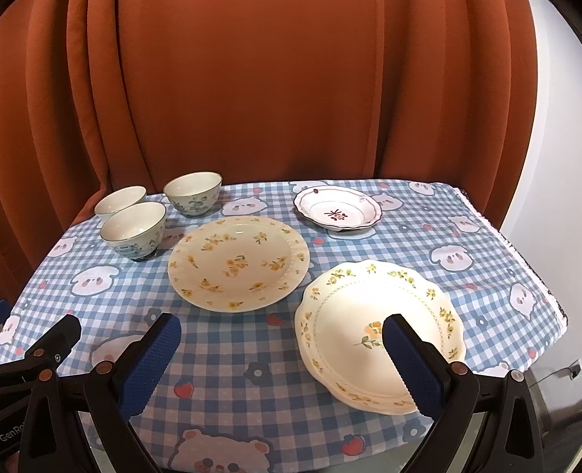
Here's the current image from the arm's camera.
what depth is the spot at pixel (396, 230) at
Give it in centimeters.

Estimated at 46.0cm.

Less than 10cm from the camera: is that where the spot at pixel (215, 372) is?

No

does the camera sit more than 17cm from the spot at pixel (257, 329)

Yes

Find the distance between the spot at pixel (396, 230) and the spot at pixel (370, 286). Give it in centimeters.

Around 19.5cm, point to point.

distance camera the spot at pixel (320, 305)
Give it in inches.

It's about 11.2in away.

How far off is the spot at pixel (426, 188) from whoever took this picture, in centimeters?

Maybe 62.4cm.

